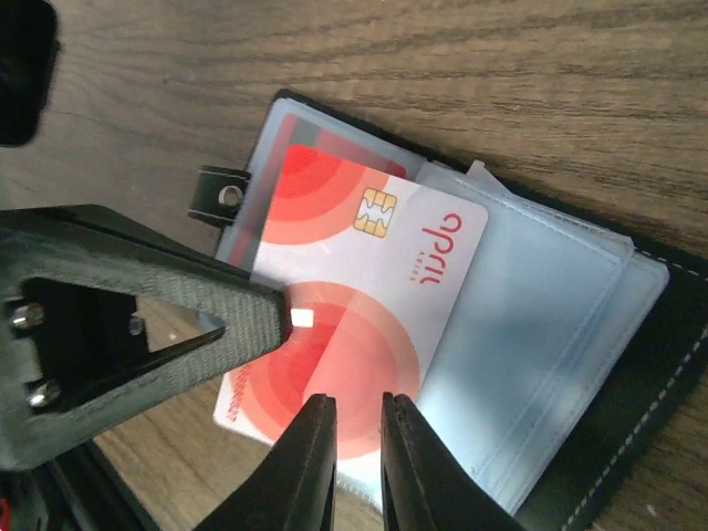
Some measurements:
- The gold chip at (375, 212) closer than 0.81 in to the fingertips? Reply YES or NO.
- NO
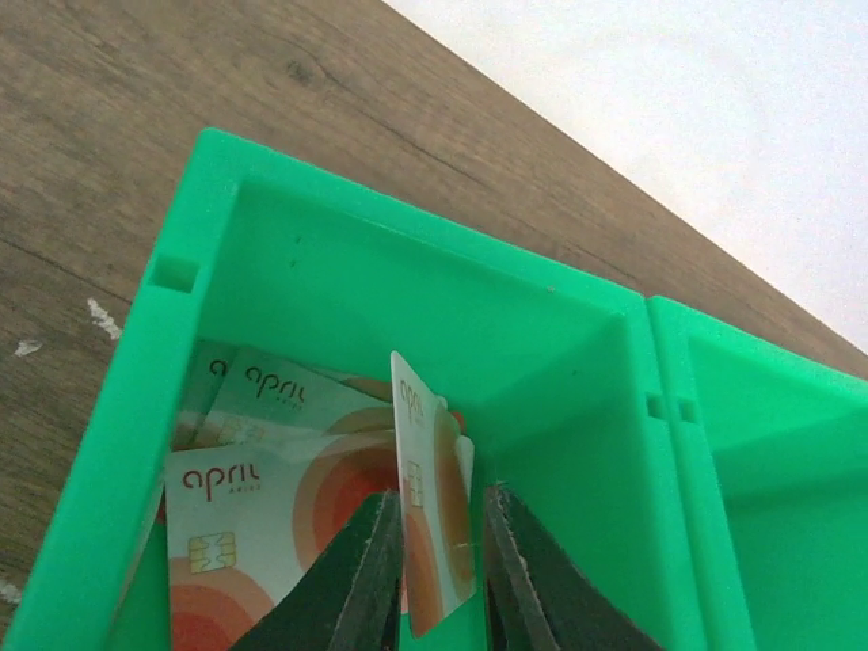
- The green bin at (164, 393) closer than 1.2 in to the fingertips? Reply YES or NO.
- NO
